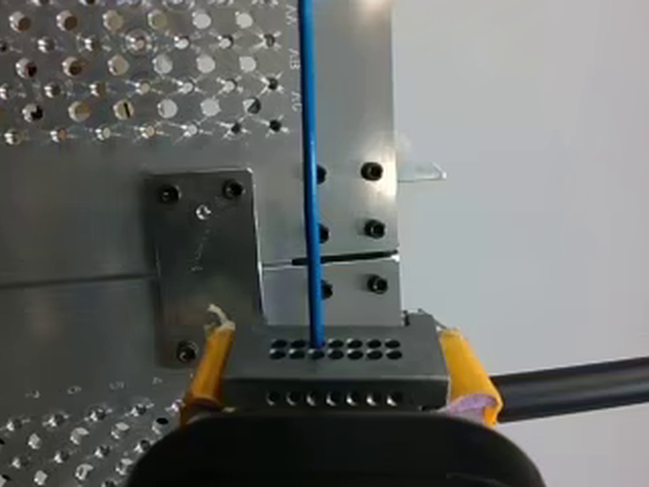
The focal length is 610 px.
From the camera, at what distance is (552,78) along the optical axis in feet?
1.142

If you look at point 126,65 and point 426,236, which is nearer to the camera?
point 126,65

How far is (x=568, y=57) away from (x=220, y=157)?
0.670 ft

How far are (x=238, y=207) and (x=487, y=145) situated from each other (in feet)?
0.483

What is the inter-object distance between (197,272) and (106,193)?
0.188 feet

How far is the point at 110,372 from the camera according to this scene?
0.307 metres

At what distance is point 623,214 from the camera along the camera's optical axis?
372 mm

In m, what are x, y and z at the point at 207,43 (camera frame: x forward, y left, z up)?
(0.294, 0.055, 0.095)

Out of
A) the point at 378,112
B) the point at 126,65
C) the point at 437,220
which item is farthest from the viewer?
the point at 437,220

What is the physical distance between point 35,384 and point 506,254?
265mm

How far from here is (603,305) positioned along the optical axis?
386mm

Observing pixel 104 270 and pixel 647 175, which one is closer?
pixel 104 270

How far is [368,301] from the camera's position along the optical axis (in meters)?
0.326

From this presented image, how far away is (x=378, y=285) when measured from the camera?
1.072ft

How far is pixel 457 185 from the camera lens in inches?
13.71

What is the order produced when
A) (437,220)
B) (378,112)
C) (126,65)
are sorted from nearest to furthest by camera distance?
(126,65)
(378,112)
(437,220)

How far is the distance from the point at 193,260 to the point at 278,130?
0.253 feet

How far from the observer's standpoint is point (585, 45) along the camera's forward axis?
1.144ft

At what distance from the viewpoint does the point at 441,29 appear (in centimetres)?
33.0

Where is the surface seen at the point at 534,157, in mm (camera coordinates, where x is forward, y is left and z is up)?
(354, -121, 50)

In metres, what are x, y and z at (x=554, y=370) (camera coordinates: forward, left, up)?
(0.398, -0.150, -0.083)

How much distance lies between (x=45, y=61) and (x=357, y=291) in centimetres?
18.5
